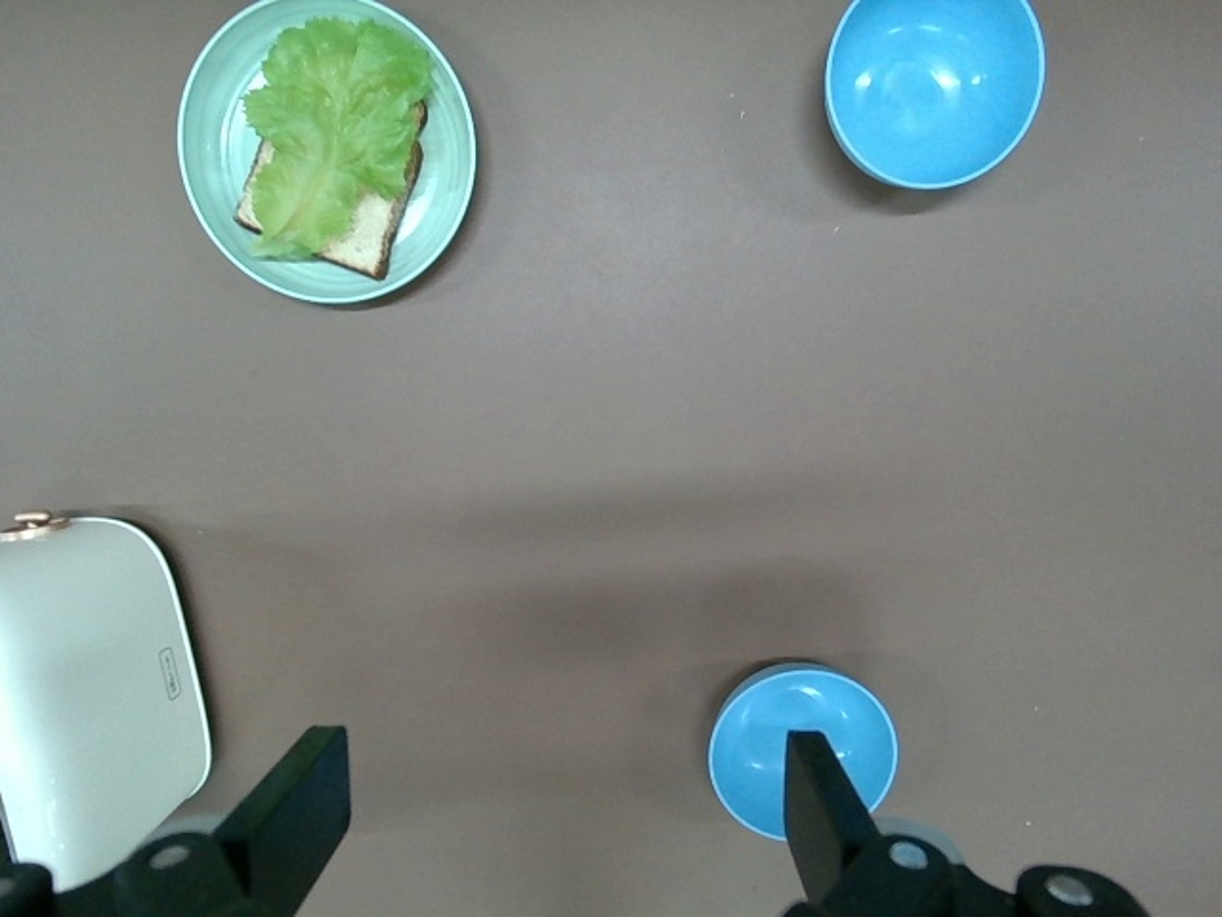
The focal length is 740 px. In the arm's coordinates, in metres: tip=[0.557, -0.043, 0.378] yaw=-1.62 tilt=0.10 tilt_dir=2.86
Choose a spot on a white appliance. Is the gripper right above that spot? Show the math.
White appliance: pixel (86, 698)
Where the gripper would land: (615, 455)
Error right in the picture ~ -0.320 m
Error up in the picture ~ -0.124 m
Picture right, in the arm's axes = (cos(yaw), sin(yaw)) = (cos(-1.62), sin(-1.62)) = (-0.049, -0.999)
Picture up, in the arm's axes = (-sin(yaw), cos(yaw)) = (0.999, -0.049)
Move = error right * picture right + error up * picture up = -0.320 * (-0.049, -0.999) + (-0.124) * (0.999, -0.049) = (-0.108, 0.326) m
Target = tip + move = (0.557, -0.043) + (-0.108, 0.326) = (0.449, 0.283) m
Distance to move = sqrt((-0.108)**2 + 0.326**2) = 0.343 m
Lined up (within 0.02 m)? 0.343 >= 0.02, so no
